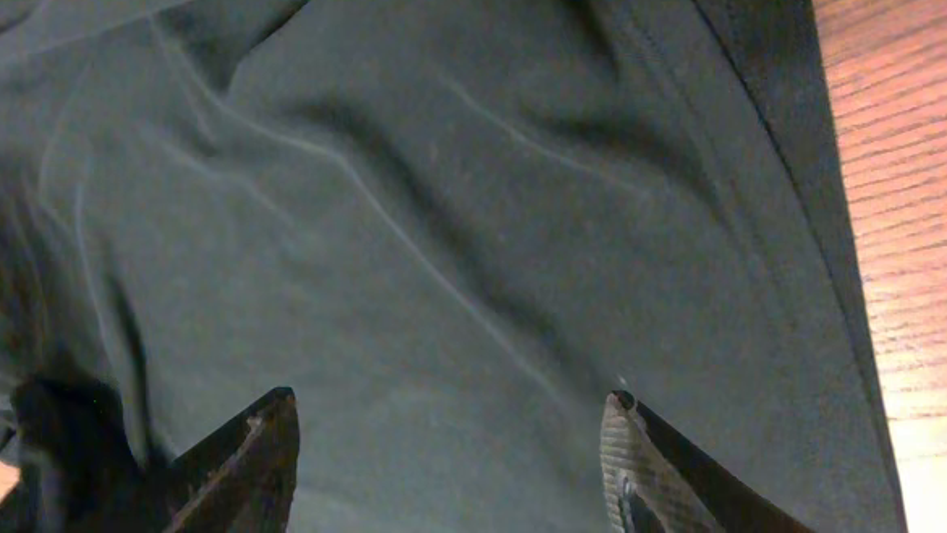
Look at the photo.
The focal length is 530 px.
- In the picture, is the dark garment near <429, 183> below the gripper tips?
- No.
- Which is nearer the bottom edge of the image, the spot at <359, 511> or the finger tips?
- The spot at <359, 511>.
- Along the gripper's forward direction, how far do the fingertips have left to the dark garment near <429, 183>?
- Roughly 120 millimeters.
